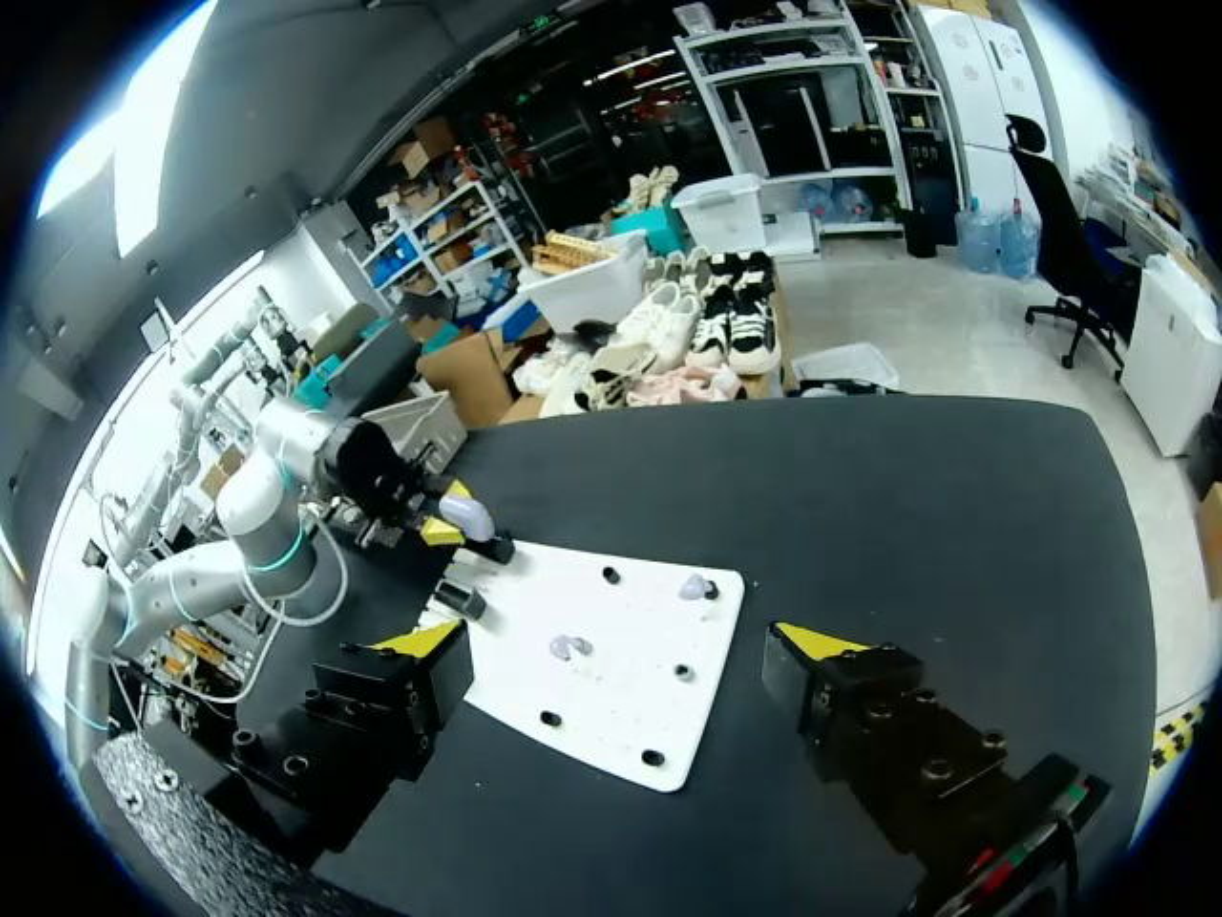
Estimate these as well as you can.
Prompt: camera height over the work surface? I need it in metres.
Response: around 0.264 m

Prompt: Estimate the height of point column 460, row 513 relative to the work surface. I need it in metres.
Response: around 0.079 m

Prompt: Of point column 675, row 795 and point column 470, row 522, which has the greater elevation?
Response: point column 470, row 522

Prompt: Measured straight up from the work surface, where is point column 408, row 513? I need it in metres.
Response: around 0.088 m

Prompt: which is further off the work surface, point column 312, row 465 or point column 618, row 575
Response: point column 312, row 465

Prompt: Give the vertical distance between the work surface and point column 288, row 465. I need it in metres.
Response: around 0.191 m

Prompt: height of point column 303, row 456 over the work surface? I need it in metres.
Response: around 0.189 m

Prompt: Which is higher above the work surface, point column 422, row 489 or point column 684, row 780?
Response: point column 422, row 489

